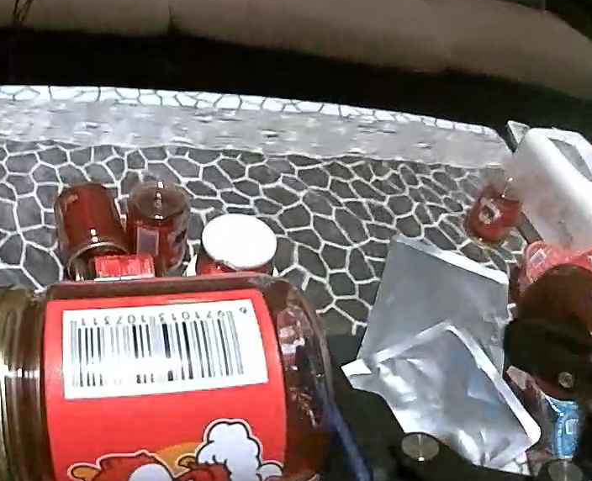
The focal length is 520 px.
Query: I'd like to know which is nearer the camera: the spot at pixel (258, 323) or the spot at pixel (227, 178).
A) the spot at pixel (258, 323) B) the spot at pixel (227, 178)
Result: A
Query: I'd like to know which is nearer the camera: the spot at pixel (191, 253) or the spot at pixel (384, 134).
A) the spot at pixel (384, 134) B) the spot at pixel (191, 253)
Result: B
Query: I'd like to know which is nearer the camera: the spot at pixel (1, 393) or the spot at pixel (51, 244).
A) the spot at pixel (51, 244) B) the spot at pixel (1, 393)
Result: B
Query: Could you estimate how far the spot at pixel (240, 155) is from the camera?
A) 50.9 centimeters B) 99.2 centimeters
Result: A
